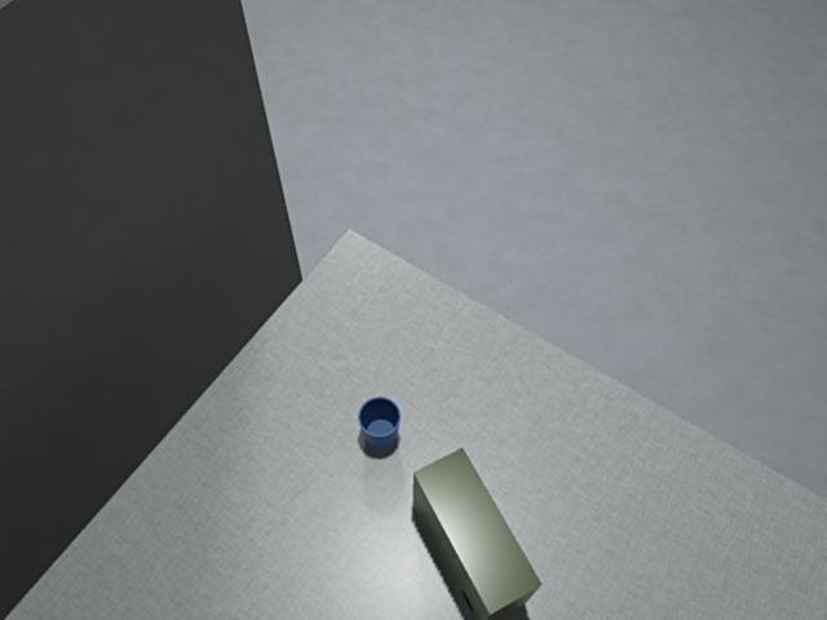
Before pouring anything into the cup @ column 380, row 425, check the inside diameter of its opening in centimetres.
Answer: 4.5
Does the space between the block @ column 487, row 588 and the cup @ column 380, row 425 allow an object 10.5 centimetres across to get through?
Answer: No.
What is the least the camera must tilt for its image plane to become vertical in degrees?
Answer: 60
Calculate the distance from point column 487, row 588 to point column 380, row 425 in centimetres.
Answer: 26.2
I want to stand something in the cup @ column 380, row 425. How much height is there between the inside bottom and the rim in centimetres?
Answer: 5.4
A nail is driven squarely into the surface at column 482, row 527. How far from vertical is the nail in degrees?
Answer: 0
